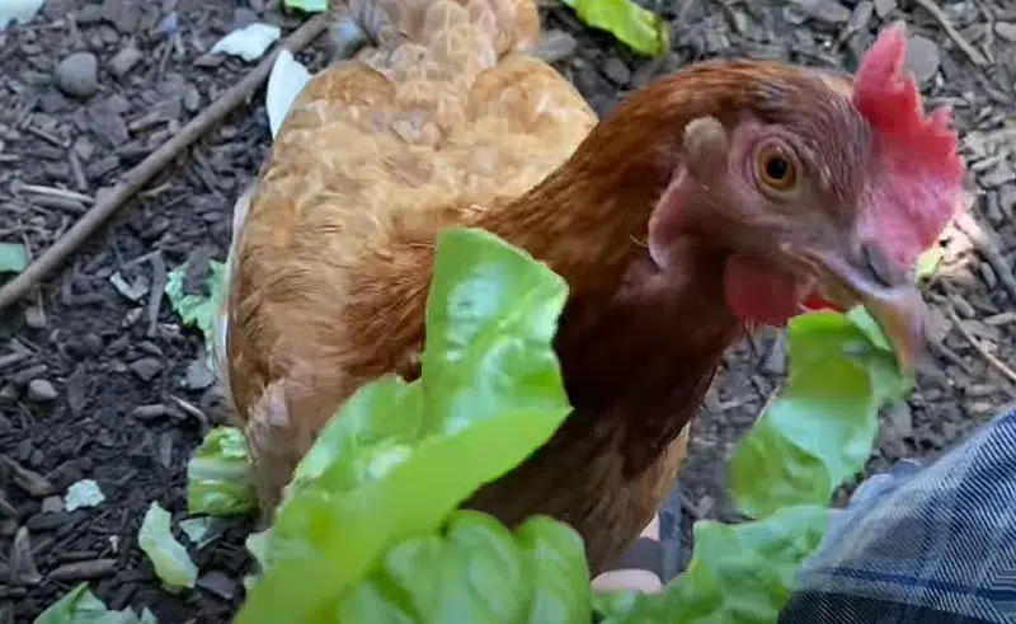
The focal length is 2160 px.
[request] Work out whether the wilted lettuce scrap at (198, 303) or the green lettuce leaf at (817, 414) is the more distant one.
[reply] wilted lettuce scrap
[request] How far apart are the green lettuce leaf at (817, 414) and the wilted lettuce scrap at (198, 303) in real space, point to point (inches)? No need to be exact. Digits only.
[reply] 15
